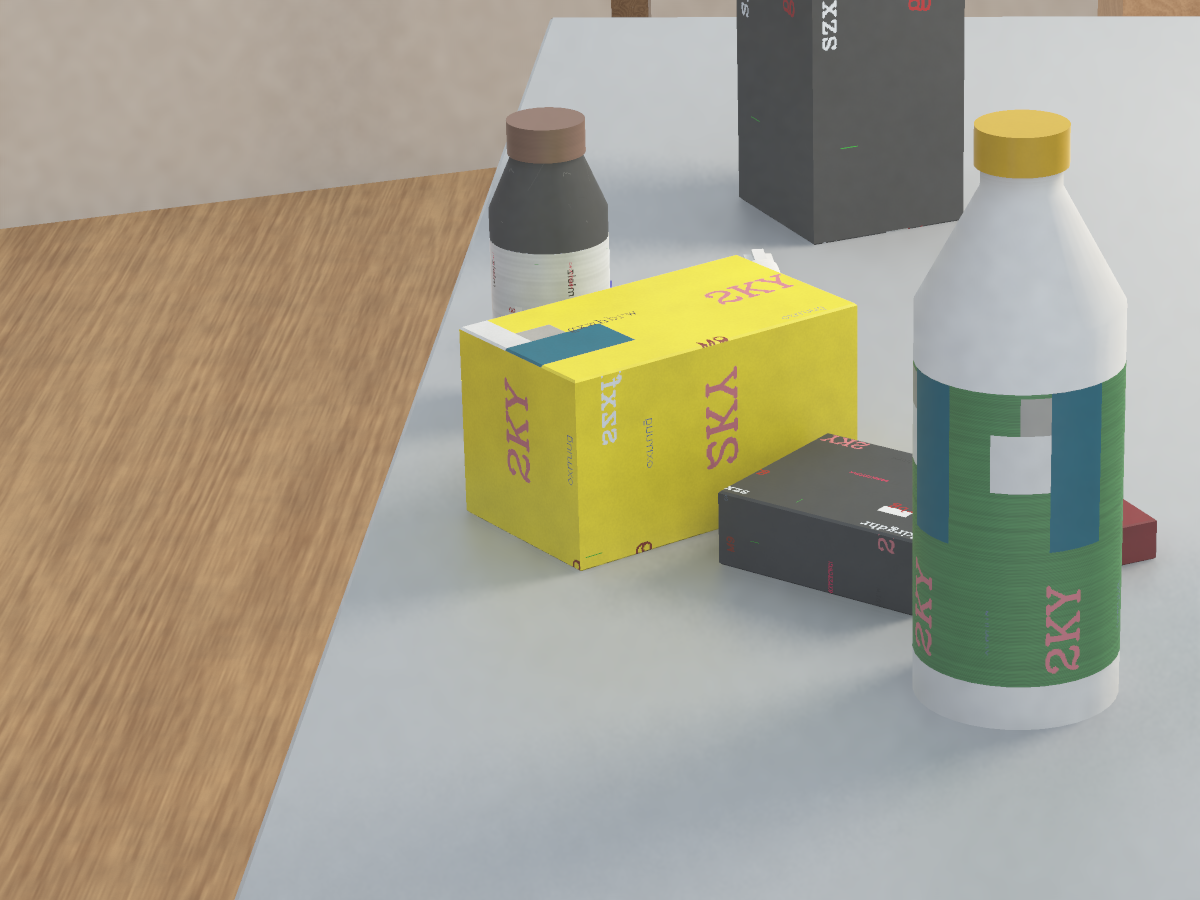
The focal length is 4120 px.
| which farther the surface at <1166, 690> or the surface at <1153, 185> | surface at <1153, 185> |
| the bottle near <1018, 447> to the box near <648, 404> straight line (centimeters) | 20 |
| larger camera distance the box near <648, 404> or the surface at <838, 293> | surface at <838, 293> |
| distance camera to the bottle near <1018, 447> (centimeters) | 128 |
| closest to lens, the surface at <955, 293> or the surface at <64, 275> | surface at <955, 293> |
